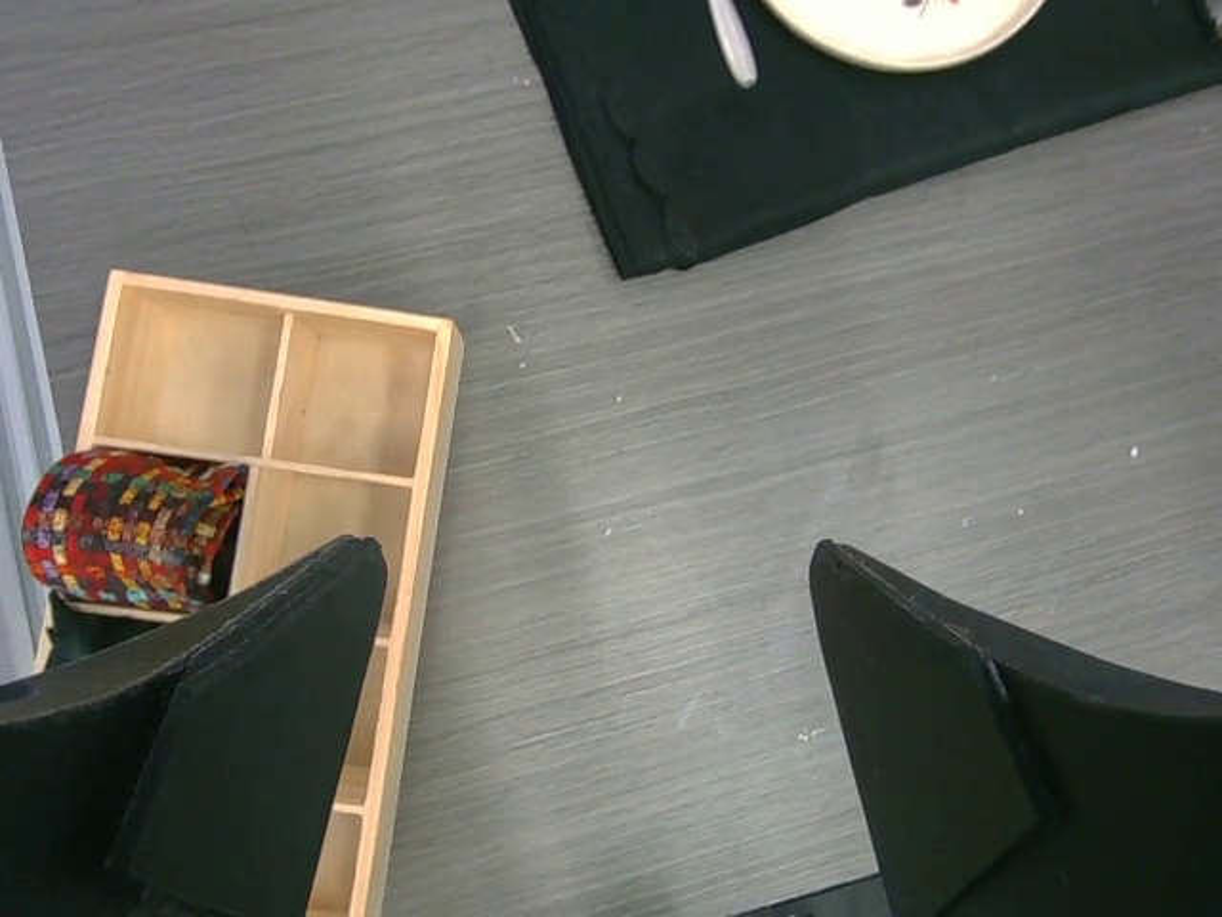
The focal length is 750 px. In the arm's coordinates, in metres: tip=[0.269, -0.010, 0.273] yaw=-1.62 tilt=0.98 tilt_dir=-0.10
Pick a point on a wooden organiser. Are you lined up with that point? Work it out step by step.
Wooden organiser: pixel (430, 497)
Spot straight below the gripper: (569, 546)
Gap right in the image ~ -0.068 m
Gap up in the image ~ 0.025 m
Image right, in the arm's axes = (cos(yaw), sin(yaw)) = (cos(-1.62), sin(-1.62)) = (-0.049, -0.999)
Image up, in the arm's axes = (-sin(yaw), cos(yaw)) = (0.999, -0.049)
Move = gap right * image right + gap up * image up = -0.068 * (-0.049, -0.999) + 0.025 * (0.999, -0.049) = (0.028, 0.067) m
Goal = tip + move = (0.269, -0.010) + (0.028, 0.067) = (0.297, 0.057) m
Length of the move = sqrt(0.028**2 + 0.067**2) = 0.073 m
Lined up (within 0.02 m)? 0.073 >= 0.02, so no
